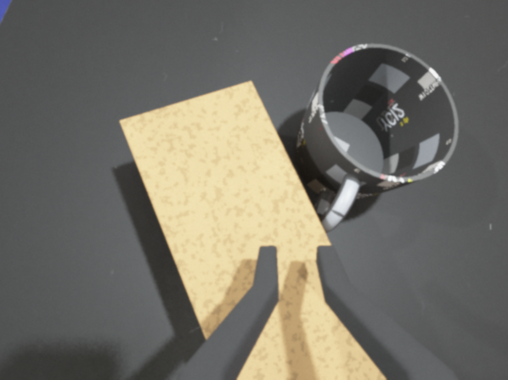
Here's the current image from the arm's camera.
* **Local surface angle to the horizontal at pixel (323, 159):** 86 deg
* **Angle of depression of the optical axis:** 73 deg
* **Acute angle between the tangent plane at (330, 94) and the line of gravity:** 6 deg
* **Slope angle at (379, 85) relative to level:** 85 deg
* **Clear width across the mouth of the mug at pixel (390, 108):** 8 cm
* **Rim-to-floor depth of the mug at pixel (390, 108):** 7 cm
